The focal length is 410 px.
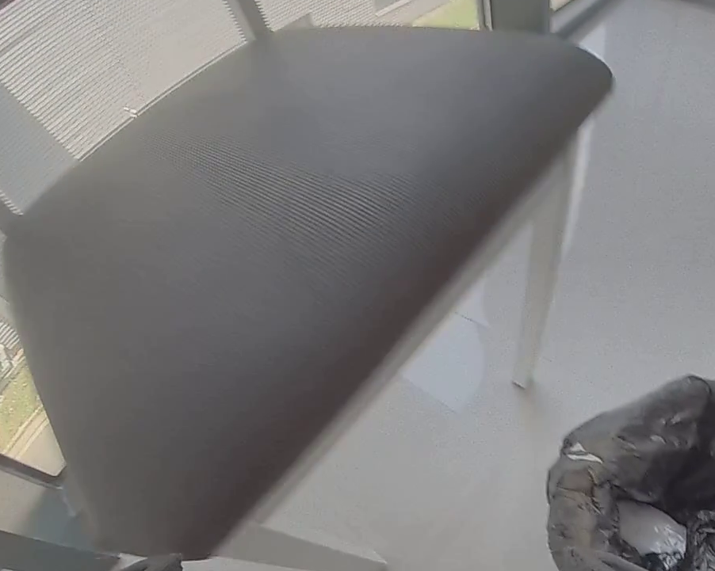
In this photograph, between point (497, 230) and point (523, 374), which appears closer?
point (497, 230)

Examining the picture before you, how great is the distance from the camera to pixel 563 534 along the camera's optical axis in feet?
0.831

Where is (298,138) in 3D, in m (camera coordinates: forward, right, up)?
(0.220, -0.032, 0.080)

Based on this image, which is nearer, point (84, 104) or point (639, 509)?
point (639, 509)

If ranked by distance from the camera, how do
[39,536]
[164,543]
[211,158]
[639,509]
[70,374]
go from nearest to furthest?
[164,543] < [70,374] < [211,158] < [639,509] < [39,536]

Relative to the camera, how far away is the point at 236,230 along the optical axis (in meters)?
0.181

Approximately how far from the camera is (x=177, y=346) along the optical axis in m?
0.147

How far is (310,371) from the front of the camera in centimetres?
13.3

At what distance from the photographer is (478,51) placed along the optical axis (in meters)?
0.247

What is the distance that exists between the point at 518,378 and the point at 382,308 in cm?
47.4

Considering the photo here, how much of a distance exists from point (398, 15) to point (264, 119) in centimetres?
75.6

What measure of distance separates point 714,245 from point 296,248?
843 mm

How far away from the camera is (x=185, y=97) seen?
0.332 meters

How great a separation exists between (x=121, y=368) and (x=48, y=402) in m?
0.053

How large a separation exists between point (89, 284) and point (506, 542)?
20.18 inches

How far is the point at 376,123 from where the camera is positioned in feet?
0.686

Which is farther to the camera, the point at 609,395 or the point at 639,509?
the point at 609,395

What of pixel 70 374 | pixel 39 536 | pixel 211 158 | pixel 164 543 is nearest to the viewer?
pixel 164 543

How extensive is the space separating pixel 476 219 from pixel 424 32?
0.211 metres

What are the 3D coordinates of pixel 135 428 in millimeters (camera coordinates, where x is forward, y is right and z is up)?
(130, -80, -49)

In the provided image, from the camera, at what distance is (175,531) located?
11.2 cm

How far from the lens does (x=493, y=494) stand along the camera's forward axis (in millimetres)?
470

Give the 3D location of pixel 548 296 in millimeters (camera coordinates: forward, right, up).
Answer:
(415, 203, -7)
